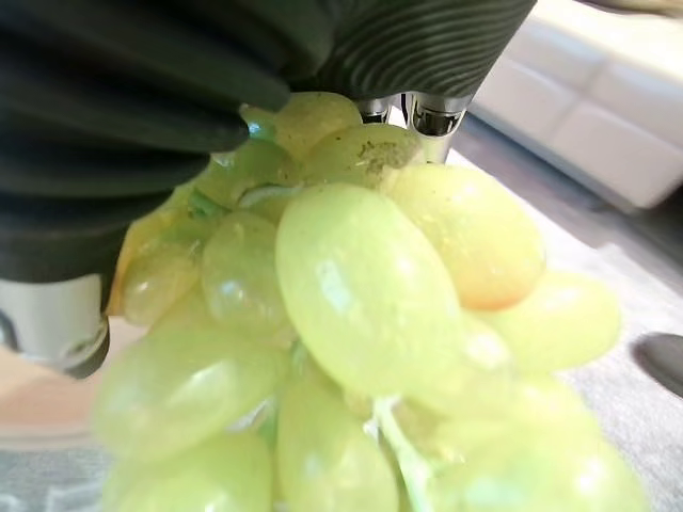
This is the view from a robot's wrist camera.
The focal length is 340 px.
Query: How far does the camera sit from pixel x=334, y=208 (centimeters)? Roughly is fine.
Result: Roughly 7 cm
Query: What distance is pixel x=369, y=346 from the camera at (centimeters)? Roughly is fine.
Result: Roughly 7 cm
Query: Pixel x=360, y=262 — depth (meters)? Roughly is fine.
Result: Roughly 0.07 m
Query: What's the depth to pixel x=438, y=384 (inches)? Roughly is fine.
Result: Roughly 3 in
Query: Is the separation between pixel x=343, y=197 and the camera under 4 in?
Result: Yes
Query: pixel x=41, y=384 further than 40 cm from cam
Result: No
